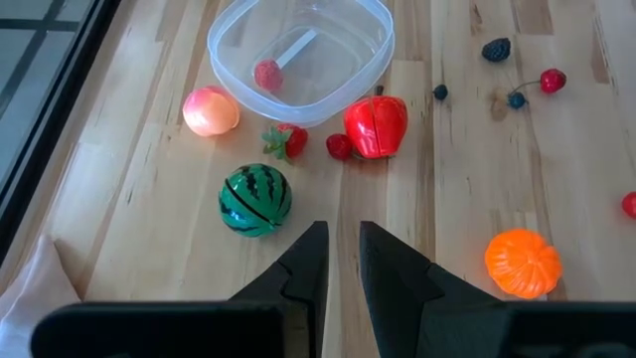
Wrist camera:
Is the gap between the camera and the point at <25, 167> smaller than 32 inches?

yep

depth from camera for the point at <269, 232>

10.5 inches from the camera.

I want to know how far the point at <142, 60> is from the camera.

Maybe 15.3 inches.

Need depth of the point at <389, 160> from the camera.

Roughly 12.3 inches from the viewpoint.

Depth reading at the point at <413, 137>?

About 12.6 inches.

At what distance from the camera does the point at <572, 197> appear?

I'd say 11.3 inches.

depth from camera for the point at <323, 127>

The point at <323, 127> sits about 13.1 inches away.

